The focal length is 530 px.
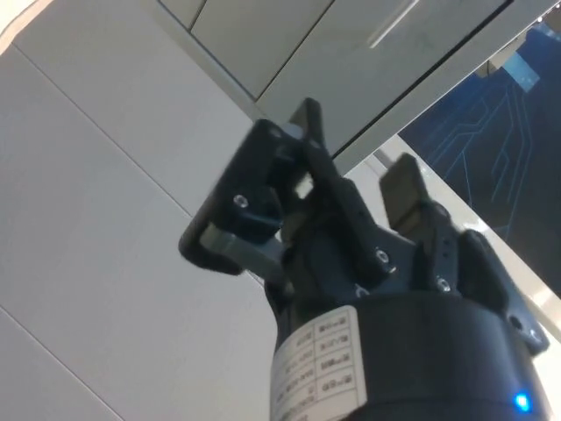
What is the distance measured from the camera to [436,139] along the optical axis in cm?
266.2

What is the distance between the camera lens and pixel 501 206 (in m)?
2.581

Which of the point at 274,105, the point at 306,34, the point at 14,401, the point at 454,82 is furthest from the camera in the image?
the point at 14,401

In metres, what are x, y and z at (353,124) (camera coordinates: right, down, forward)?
(0.053, -0.072, 0.400)

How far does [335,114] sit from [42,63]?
91.3cm

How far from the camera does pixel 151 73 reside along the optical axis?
1.143 meters

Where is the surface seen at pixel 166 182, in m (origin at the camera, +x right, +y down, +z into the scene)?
(-0.250, -0.080, 1.148)

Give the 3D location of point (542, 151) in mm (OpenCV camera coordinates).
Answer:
(1195, -315, 2474)

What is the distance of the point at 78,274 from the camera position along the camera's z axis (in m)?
1.111

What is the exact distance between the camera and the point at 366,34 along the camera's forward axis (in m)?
0.351

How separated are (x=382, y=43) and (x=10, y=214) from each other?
3.175ft

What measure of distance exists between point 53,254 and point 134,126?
1.027 ft

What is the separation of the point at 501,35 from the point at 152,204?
0.929 m

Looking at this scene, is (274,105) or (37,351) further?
(37,351)

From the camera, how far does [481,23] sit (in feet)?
1.019

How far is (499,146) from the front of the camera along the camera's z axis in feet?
8.420

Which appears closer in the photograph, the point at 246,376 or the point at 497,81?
the point at 246,376

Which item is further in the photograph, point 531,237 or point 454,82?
point 531,237

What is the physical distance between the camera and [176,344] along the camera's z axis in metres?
1.137

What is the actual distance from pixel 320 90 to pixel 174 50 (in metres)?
0.840

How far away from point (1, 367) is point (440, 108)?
2217 millimetres

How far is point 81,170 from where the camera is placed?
1117mm

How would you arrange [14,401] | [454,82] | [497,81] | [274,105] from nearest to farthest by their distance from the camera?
1. [454,82]
2. [274,105]
3. [14,401]
4. [497,81]
